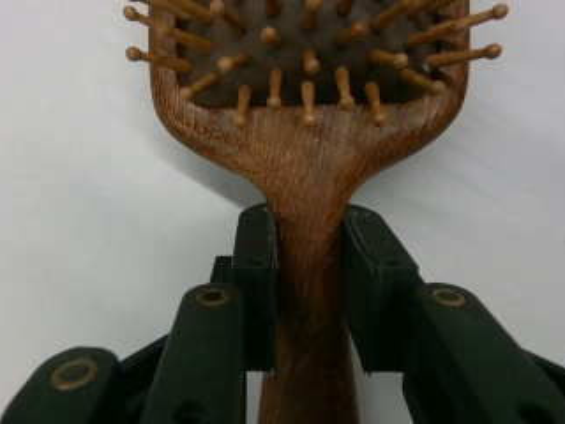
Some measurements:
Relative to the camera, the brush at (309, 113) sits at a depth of 7 cm.
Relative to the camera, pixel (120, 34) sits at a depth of 13 cm.
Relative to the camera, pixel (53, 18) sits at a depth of 13 cm.
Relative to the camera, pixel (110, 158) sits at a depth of 12 cm.
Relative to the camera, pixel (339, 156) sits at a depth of 8 cm.
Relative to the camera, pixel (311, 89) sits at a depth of 8 cm.
